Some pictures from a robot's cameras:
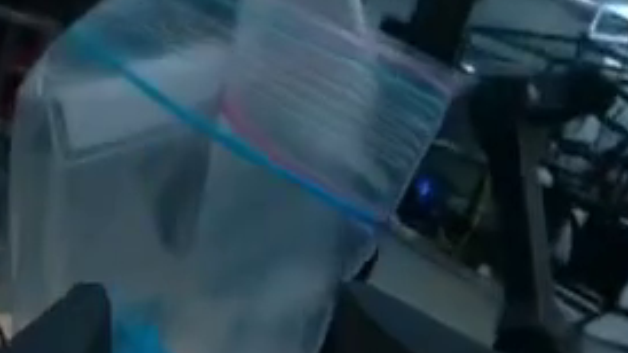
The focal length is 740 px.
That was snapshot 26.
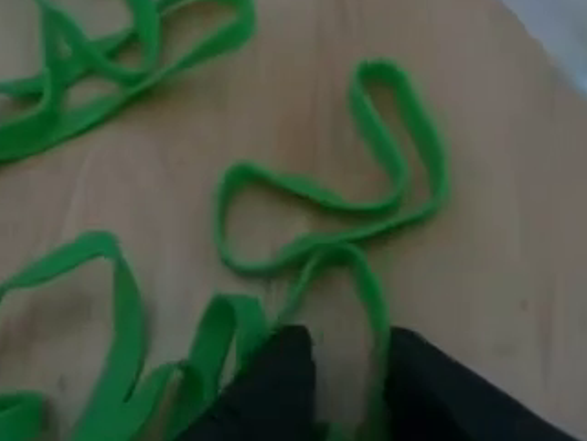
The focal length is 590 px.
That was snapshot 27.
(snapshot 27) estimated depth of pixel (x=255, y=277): 0.1 m
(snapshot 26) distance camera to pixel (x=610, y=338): 4.9 m
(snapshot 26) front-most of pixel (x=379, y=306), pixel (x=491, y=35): pixel (x=379, y=306)
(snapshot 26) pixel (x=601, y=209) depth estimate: 5.1 m
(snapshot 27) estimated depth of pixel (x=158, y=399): 0.1 m
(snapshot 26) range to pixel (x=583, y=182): 5.1 m
